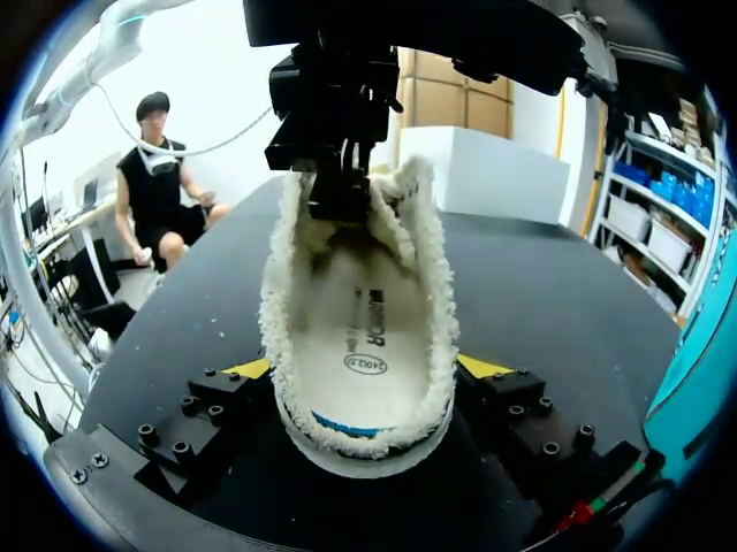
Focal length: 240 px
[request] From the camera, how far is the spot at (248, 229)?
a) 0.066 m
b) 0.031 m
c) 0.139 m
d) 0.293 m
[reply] d
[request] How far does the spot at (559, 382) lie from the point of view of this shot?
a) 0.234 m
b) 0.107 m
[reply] b
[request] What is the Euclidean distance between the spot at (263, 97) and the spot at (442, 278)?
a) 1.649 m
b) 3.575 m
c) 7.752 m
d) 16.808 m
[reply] a
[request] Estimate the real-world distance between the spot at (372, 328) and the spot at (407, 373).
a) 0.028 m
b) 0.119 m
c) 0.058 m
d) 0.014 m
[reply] a
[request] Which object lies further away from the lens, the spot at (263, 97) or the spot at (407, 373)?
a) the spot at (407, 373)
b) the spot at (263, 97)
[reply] b
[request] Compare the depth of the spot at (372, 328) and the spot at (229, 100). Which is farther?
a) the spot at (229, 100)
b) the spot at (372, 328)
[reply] a
